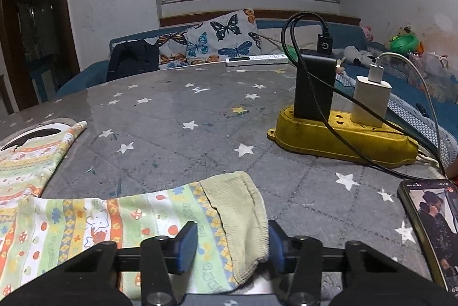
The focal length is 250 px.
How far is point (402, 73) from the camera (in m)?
1.322
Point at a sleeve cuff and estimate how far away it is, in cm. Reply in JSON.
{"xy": [240, 220], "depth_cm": 16.3}
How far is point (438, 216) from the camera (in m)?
0.143
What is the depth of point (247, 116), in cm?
31.0
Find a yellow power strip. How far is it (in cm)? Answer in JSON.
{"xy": [318, 138], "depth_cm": 22.1}
